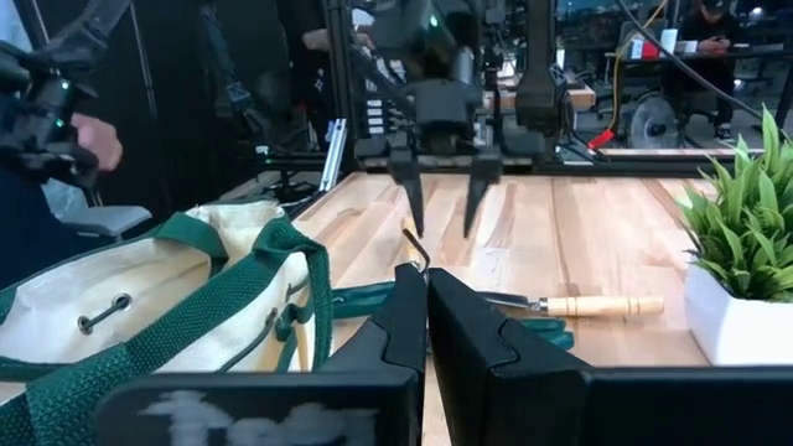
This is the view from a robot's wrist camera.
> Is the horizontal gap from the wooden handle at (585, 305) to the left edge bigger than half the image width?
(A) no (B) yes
(B) yes
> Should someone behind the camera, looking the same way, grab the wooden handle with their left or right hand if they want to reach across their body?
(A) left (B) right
(A) left
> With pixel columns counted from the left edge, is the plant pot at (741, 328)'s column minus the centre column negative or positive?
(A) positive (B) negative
(A) positive
